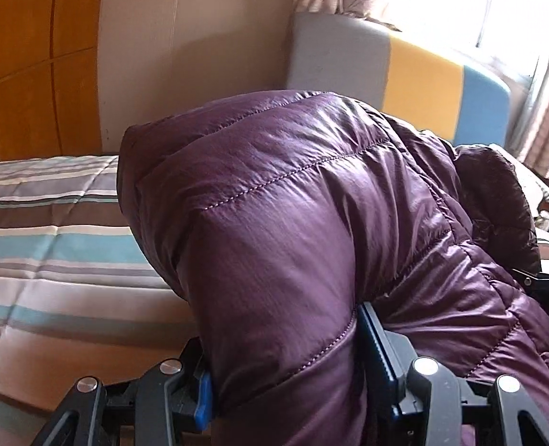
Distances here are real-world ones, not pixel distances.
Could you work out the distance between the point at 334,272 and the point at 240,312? Close to 0.040 meters.
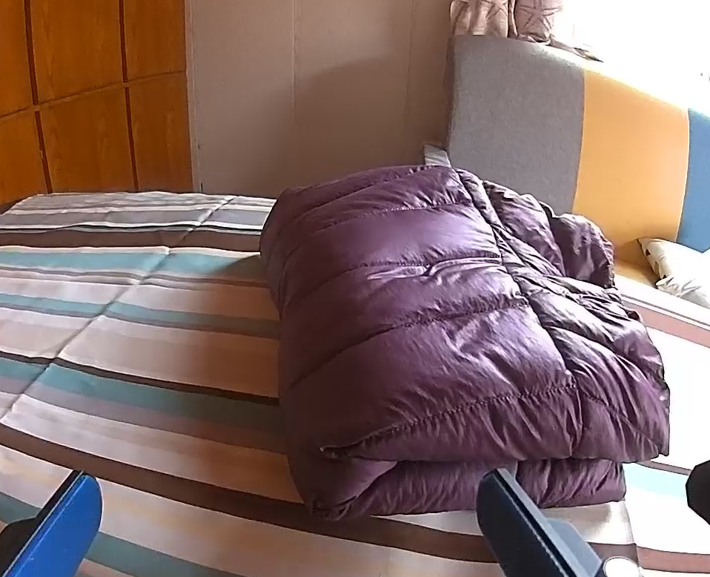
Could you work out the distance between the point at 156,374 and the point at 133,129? Close to 1.168 meters.
